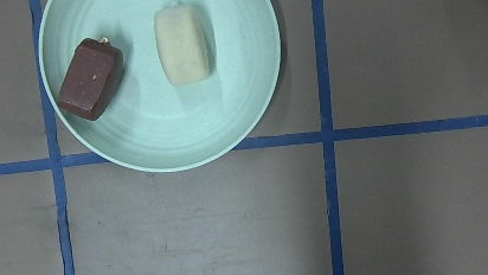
**How wide is the cream bun located at (184, 46) from the gripper's point of view? A rough figure will do. Don't use digits.**
four centimetres

**Give me the longest visible dimension of the cream bun located at (184, 46). A rough figure will do. Don't use digits.**
seven centimetres

**Let's figure out how wide the brown bun located at (91, 78) is. A rough figure will do. Don't use digits.**
four centimetres

**Give an estimate of the overall length of the brown bun located at (91, 78). A rough figure will do. Don't use digits.**
six centimetres

